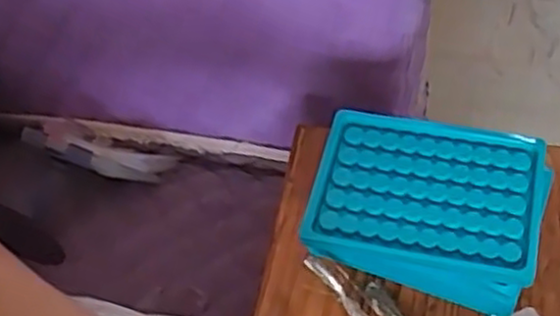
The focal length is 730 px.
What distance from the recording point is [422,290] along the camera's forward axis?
0.445 m

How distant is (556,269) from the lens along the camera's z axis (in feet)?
1.483

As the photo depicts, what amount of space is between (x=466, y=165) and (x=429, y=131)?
3.3 cm

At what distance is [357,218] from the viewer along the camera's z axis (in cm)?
42.3

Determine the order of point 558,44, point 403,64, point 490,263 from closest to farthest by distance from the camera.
point 490,263 → point 403,64 → point 558,44

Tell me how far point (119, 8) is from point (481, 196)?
300mm

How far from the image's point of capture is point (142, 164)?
595 millimetres

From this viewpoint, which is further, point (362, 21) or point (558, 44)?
point (558, 44)

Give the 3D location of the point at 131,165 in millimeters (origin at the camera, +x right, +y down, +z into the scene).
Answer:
(-115, 5, 593)

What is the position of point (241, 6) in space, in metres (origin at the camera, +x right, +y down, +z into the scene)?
(-0.026, -0.106, 0.513)

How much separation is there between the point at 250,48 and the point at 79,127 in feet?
0.618

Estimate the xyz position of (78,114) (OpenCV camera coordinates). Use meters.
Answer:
(-0.168, -0.037, 0.642)

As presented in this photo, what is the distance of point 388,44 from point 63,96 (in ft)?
0.930

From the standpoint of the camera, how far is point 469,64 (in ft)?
4.305

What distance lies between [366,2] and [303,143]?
110 mm

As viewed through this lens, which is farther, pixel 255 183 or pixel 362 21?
pixel 255 183

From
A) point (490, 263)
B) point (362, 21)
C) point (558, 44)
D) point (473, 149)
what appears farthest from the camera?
point (558, 44)

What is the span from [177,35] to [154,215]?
15.3cm

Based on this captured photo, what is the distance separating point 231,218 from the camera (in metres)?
0.602

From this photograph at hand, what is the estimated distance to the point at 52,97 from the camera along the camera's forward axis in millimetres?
636

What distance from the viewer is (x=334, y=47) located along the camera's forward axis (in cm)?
51.2

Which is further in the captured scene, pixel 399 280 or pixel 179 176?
pixel 179 176

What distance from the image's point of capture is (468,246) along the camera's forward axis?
40.5 cm
